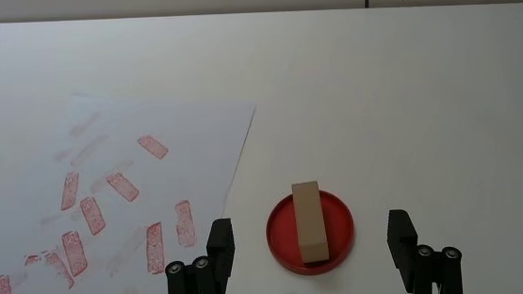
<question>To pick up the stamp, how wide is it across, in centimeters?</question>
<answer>1.7</answer>
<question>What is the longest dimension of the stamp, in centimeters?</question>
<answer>5.3</answer>
